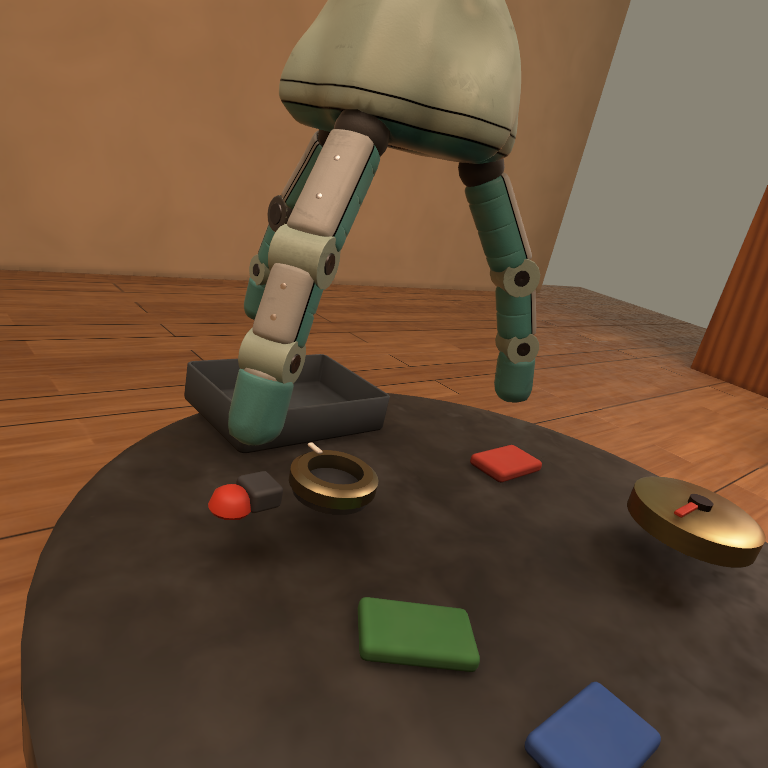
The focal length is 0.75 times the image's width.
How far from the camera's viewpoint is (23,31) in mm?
2024

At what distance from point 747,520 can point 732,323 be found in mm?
3151

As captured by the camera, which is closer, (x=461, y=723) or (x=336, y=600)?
(x=461, y=723)

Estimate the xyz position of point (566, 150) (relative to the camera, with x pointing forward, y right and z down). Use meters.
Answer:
(4.201, 1.307, -1.672)

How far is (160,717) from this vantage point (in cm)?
24.2

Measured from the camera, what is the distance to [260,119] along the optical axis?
2680 millimetres

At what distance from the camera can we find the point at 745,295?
3056mm

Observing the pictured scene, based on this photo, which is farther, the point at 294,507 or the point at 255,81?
the point at 255,81

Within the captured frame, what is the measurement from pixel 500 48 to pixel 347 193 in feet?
0.252

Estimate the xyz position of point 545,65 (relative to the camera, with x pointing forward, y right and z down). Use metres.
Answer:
(3.722, 1.025, -2.021)

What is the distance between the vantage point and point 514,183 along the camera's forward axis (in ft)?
13.064

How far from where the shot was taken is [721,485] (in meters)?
1.801

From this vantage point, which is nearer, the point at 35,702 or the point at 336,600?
the point at 35,702

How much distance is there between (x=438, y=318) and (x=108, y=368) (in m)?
1.827

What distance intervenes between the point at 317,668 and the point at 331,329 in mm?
2230

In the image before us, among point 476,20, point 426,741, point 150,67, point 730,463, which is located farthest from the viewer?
point 150,67

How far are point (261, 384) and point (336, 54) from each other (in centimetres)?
11.4

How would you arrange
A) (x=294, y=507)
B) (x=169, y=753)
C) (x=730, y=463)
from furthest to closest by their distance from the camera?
(x=730, y=463) > (x=294, y=507) > (x=169, y=753)

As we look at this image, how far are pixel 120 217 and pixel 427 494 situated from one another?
7.995 feet

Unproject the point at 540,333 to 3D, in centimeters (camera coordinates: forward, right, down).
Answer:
(329.5, 87.9, -28.4)

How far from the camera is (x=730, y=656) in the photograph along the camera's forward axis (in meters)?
0.355

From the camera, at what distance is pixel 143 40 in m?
2.262

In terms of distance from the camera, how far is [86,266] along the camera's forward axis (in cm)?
245.4
